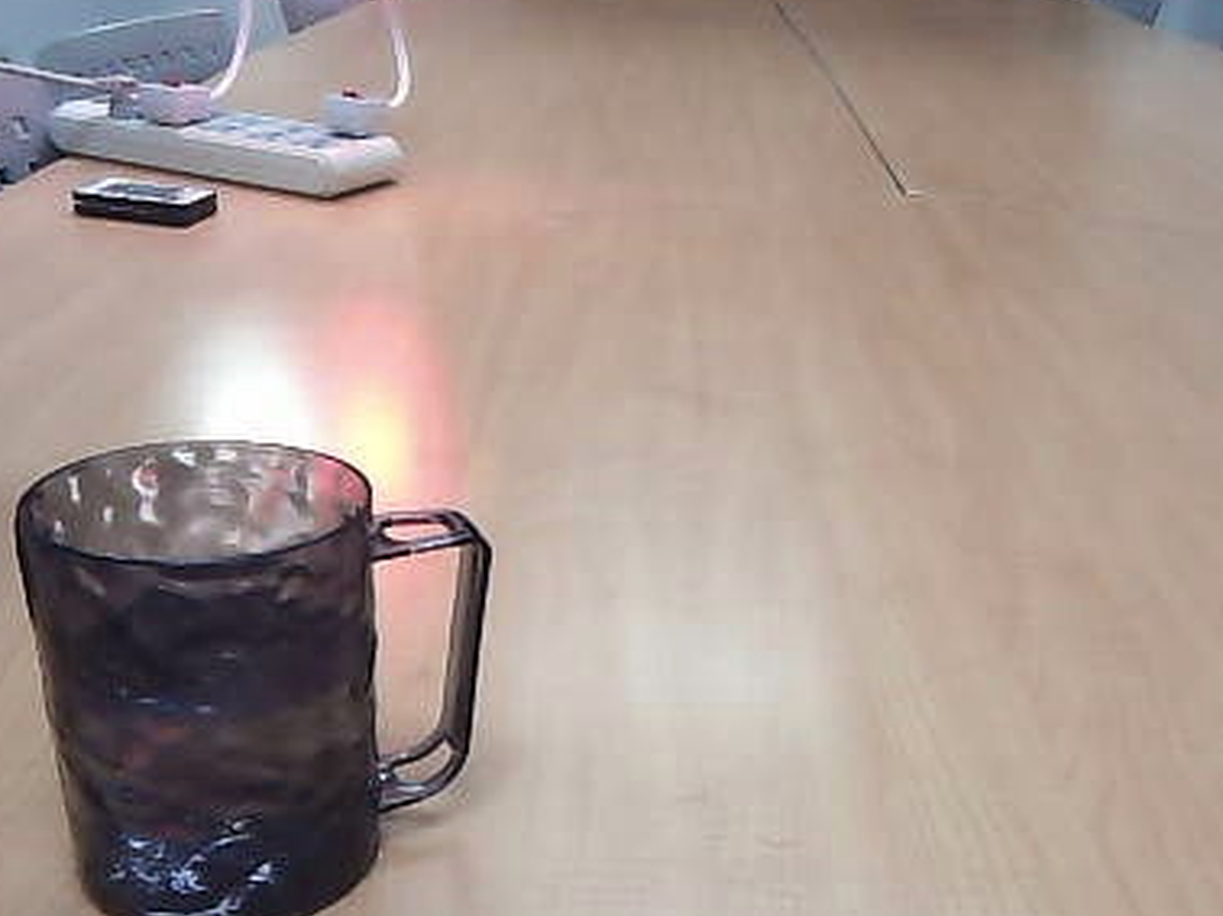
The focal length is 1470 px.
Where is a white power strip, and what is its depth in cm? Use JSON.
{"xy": [241, 147], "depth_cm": 113.0}
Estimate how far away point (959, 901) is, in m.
0.37
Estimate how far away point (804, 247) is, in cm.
105.7
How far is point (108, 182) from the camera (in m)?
1.06
